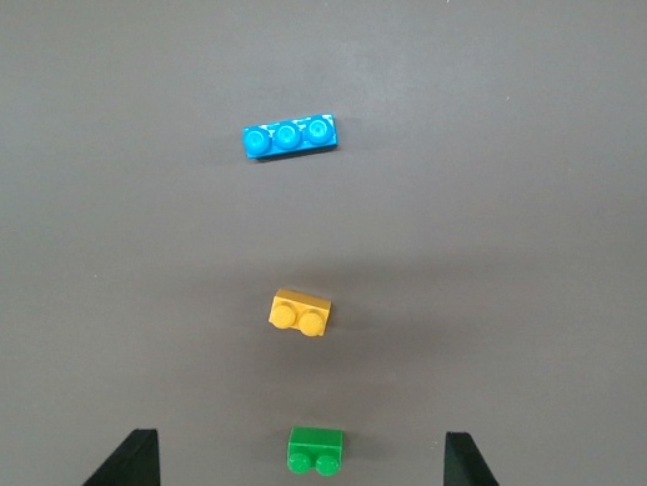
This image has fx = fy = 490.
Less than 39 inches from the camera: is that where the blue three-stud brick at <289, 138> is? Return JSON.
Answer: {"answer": true}
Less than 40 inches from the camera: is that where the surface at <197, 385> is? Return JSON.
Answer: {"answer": true}
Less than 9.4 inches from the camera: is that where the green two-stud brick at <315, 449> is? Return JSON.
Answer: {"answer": false}
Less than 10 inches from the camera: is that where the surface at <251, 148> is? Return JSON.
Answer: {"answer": false}
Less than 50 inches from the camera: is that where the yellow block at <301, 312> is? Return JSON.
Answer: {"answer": true}
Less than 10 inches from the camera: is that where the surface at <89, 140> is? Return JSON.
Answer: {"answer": false}
